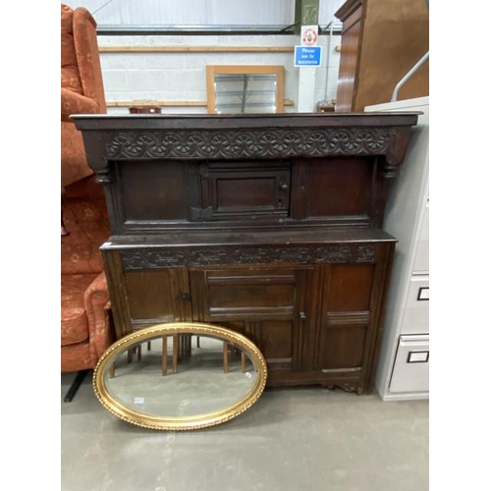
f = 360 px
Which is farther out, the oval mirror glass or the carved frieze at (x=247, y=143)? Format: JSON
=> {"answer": "oval mirror glass"}
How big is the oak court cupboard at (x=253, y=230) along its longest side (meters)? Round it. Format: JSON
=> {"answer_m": 1.4}
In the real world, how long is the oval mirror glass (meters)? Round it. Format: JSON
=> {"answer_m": 0.8}
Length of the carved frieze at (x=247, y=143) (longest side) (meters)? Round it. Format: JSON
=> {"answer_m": 1.1}
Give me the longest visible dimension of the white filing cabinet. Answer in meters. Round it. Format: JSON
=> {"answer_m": 1.3}
